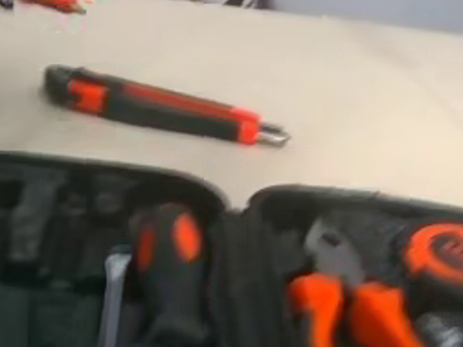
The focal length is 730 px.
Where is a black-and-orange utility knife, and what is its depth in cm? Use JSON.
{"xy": [158, 103], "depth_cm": 45.5}
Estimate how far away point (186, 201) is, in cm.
32.9
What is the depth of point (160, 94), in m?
0.459
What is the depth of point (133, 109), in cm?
44.8
